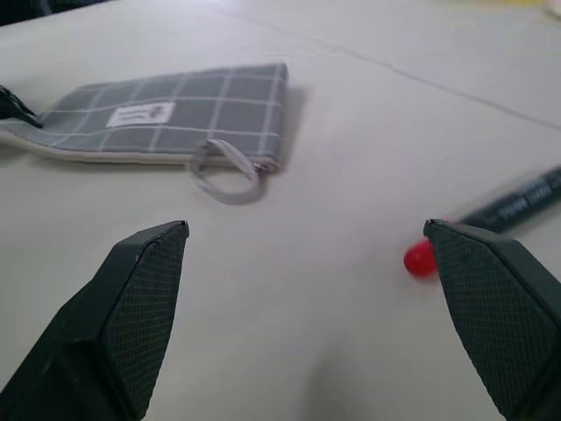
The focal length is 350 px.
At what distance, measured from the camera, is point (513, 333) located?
0.215 feet

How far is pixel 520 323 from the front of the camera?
64mm

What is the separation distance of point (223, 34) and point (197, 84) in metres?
0.224

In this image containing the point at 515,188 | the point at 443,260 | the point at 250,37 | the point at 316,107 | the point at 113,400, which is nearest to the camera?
the point at 113,400

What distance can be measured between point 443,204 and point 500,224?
0.098 ft

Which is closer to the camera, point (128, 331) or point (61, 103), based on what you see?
point (128, 331)

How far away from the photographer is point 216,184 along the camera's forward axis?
22.3 centimetres

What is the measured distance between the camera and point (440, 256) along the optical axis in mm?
96

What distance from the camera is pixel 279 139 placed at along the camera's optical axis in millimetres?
244

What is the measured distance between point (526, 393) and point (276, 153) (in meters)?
0.191

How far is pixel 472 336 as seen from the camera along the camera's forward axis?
0.258ft

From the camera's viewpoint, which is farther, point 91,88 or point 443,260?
point 91,88

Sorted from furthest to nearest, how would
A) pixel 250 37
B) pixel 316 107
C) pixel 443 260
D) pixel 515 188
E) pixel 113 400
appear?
1. pixel 250 37
2. pixel 316 107
3. pixel 515 188
4. pixel 443 260
5. pixel 113 400

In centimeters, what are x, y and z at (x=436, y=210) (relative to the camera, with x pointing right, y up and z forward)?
(8.8, -0.1, 19.1)

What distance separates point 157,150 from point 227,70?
10.6cm

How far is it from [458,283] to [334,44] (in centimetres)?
37.5

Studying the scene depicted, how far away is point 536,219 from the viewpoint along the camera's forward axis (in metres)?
0.179

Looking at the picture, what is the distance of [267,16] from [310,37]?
0.419ft

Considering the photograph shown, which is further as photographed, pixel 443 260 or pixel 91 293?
pixel 443 260

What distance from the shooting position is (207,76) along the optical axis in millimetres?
291

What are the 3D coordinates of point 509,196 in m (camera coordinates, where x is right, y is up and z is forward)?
(0.124, 0.007, 0.182)

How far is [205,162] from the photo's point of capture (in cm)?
23.6

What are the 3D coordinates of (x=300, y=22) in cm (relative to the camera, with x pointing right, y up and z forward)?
(3.2, 25.8, 47.4)
